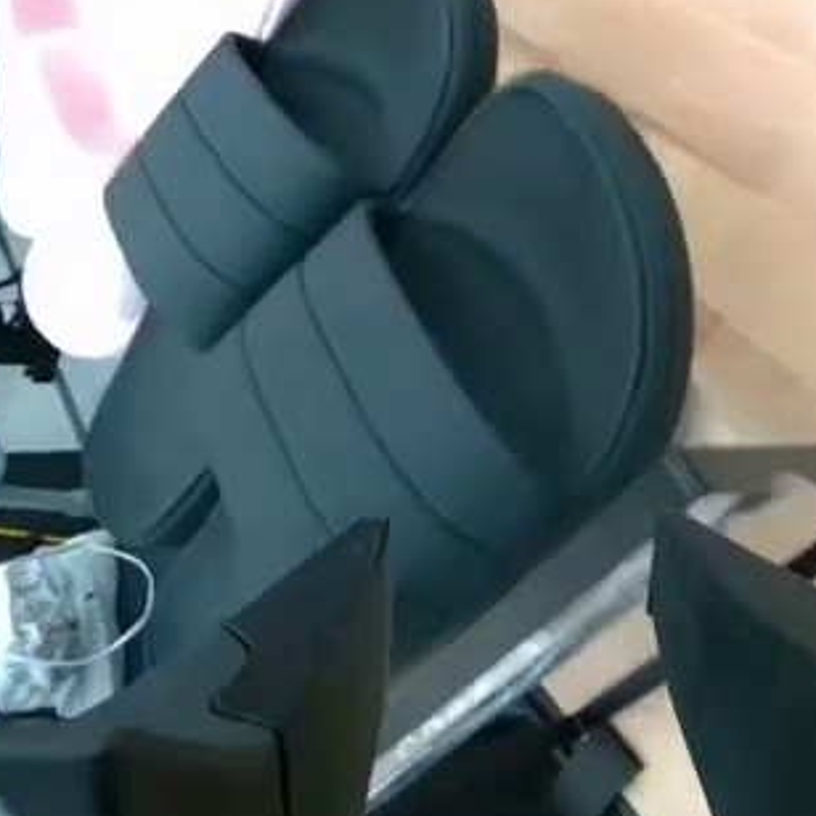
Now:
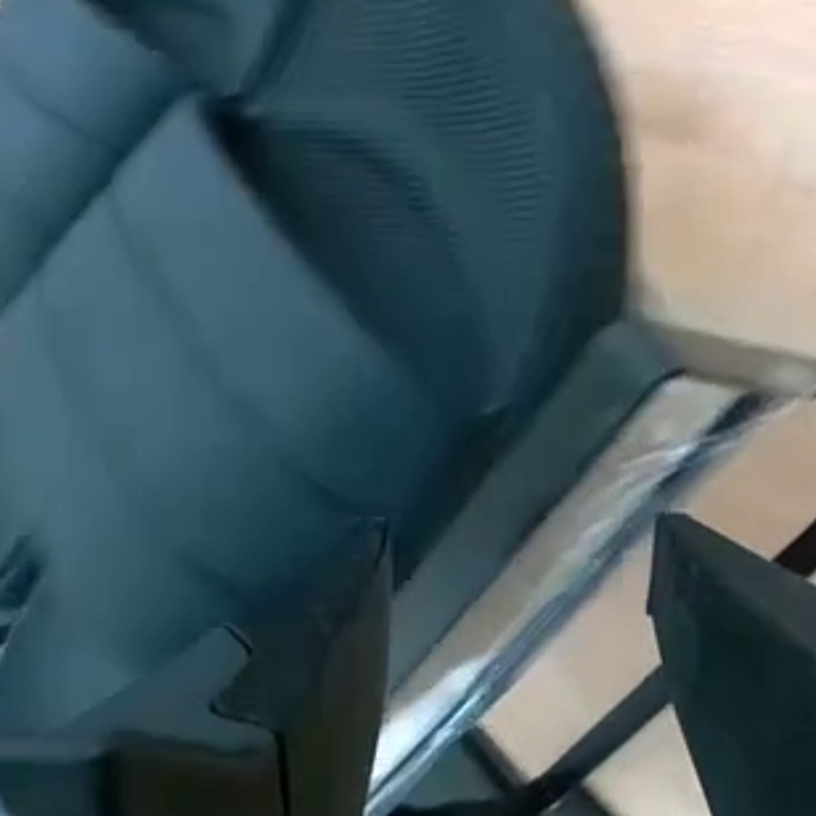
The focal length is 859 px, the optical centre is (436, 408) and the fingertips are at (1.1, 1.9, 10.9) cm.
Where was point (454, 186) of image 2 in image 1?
[554, 298]
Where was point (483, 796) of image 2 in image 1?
[533, 720]
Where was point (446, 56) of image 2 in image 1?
[560, 204]
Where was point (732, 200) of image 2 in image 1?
[788, 248]
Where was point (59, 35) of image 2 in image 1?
[253, 131]
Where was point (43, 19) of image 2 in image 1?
[236, 108]
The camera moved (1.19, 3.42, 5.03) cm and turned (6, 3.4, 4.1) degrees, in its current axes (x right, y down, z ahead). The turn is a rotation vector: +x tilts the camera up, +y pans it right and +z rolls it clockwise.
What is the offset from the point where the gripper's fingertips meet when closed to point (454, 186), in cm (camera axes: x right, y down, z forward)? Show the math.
Same point in image 1: (554, 298)
Lens distortion: small
Corrected for the turn = (554, 298) rotated by (-6, -3.4, -4.1) degrees = (497, 383)
Parallax in y = 383 - 186 = 197 px
Pixels from centre = 383 - 408 = -25 px
Depth = (focal length * move down - pixels from centre * move ahead) / parallax = (859 * 3.42 - (-25) * 5.03) / 197 = (2937.78 - (-125.75)) / 197 = 3063.53 / 197 = 15.6 cm
Right of the camera = (x - centre x) * depth / focal length = (454 - 436) * 15.6 / 859 = 0.3 cm
Down from the camera = (y - centre y) * depth / focal length = (186 - 408) * 15.6 / 859 = -4.0 cm
Offset = (right, down, depth) - fingertips = (0.3, -4.0, 15.6) - (1.1, 1.9, 10.9) = (-0.8, -5.9, 4.7) cm
Between the fingers? no
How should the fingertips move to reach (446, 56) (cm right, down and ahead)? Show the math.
Same point in image 1: (560, 204)
Lens distortion: small
Corrected for the turn = (560, 204) rotated by (-6, -3.4, -4.1) degrees = (495, 292)
Parallax in y = 292 - 56 = 236 px
Pixels from centre = 292 - 408 = -116 px
Depth = (focal length * move down - pixels from centre * move ahead) / parallax = (859 * 3.42 - (-116) * 5.03) / 236 = (2937.78 - (-583.48)) / 236 = 3521.26 / 236 = 14.9 cm
Right of the camera = (x - centre x) * depth / focal length = (446 - 436) * 14.9 / 859 = 0.2 cm
Down from the camera = (y - centre y) * depth / focal length = (56 - 408) * 14.9 / 859 = -6.1 cm
Offset = (right, down, depth) - fingertips = (0.2, -6.1, 14.9) - (1.1, 1.9, 10.9) = (-0.9, -8.0, 4.0) cm
Between the fingers? no
